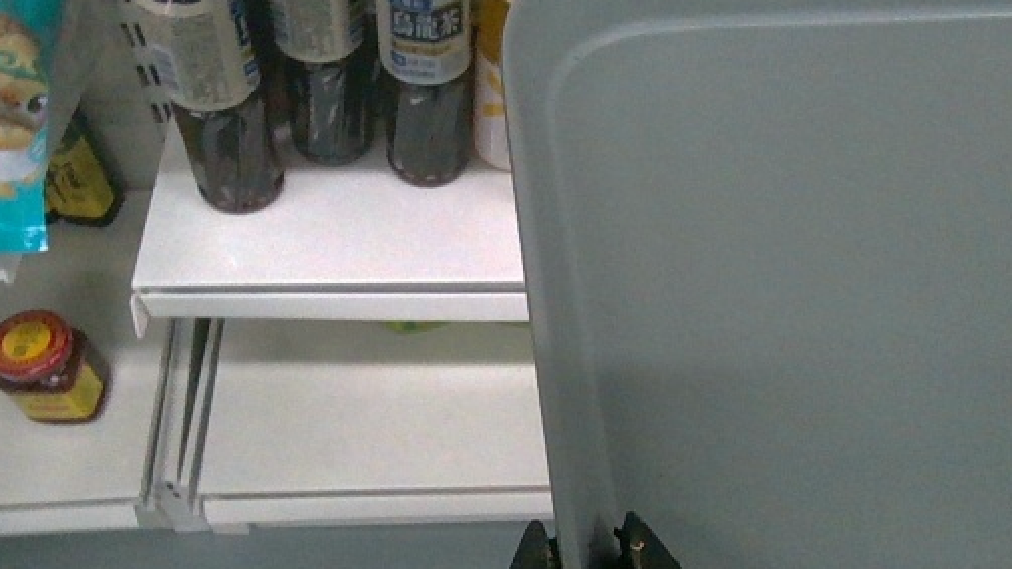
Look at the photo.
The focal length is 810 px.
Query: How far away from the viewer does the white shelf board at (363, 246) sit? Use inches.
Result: That's 24.4 inches.
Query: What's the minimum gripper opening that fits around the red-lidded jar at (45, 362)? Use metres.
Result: I'd say 0.084 metres.
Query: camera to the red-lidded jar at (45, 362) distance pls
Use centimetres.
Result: I'd say 72.5 centimetres.
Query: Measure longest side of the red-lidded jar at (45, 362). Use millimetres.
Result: Around 121 millimetres long.
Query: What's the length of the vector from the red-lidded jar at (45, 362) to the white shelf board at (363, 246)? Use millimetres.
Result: Looks like 333 millimetres.
